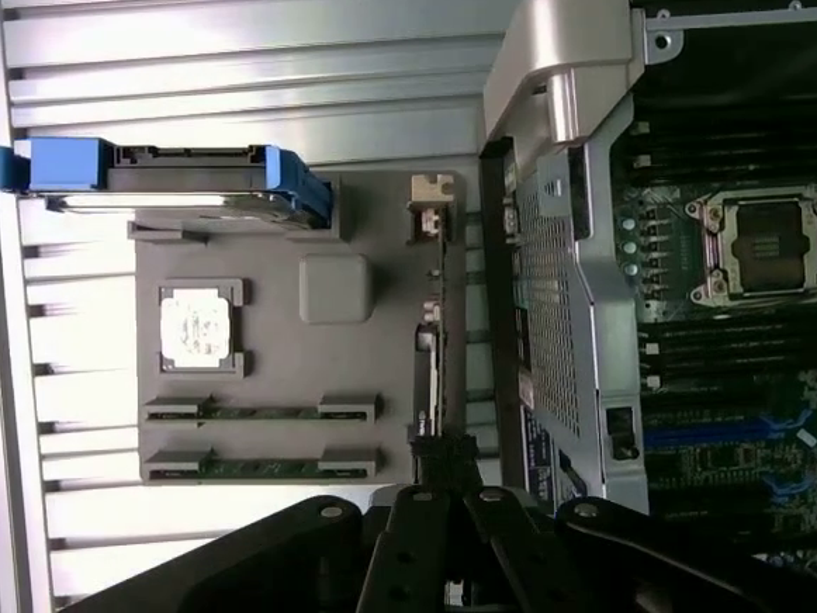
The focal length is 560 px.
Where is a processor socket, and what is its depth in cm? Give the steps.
Pixel: (767, 236)
Opposite edges: (761, 188), (768, 298)
Size in pixels = √((768 − 761)² + (298 − 188)²) = 110 px
True size ≈ 7.1 cm
Distance = focal length × true size ÷ size in pixels = 560 × 7.1 ÷ 110 = 36.1 cm
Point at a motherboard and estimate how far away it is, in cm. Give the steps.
Pixel: (743, 204)
Opposite edges: (739, 108), (739, 540)
Size in pixels = 540 − 108 = 432 px
True size ≈ 27.9 cm
Distance = focal length × true size ÷ size in pixels = 560 × 27.9 ÷ 432 = 36.2 cm
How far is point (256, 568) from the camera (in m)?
0.09
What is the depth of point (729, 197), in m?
0.35
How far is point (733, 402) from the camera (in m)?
0.36
